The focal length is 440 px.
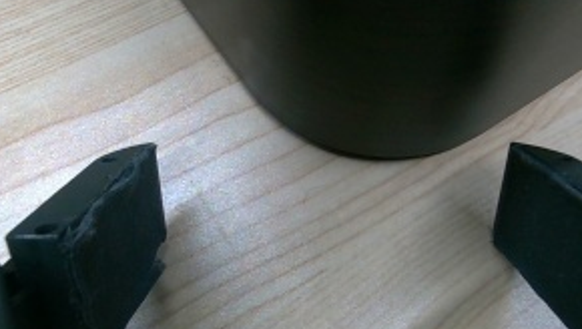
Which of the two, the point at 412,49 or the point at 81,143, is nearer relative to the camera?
the point at 412,49

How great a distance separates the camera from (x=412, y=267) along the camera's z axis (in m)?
0.10

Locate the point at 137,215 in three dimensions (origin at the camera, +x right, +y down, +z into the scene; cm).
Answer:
(-2.9, 1.0, 8.3)

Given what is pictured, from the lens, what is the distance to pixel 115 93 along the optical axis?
4.71 inches

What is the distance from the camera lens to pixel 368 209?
0.10 m

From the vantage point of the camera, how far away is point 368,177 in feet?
0.35

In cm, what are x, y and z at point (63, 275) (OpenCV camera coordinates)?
(-3.3, 1.6, 6.3)

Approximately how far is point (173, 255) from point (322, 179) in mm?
39

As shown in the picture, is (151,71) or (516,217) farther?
(151,71)

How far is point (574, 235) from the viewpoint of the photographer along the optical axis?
70 mm

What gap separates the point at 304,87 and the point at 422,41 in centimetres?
2.8

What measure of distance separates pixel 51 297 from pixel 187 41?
0.08 meters

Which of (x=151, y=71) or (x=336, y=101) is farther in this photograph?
(x=151, y=71)

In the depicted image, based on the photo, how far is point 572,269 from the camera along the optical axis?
0.230ft

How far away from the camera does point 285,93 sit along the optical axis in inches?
3.89

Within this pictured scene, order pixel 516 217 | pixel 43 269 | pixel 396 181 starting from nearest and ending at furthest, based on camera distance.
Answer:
pixel 43 269
pixel 516 217
pixel 396 181

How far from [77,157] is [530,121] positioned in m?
0.12

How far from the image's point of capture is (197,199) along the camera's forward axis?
0.10 m

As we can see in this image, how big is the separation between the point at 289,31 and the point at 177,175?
4.8 centimetres

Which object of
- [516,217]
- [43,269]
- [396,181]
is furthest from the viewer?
[396,181]

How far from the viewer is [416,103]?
0.284 feet

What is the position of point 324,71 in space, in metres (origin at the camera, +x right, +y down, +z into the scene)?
(0.006, -0.018, 0.084)

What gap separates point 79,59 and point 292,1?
0.259ft
